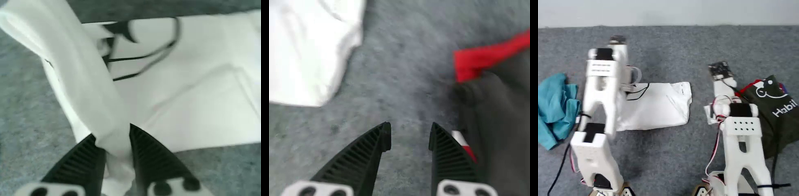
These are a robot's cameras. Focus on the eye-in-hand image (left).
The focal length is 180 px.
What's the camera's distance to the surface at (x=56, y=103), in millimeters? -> Somewhere near 191 mm.
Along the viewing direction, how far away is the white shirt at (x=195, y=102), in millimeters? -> Roughly 225 mm.
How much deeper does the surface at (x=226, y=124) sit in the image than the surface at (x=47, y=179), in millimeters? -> Roughly 111 mm farther from the camera.
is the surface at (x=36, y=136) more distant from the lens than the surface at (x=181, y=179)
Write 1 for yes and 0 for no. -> 1
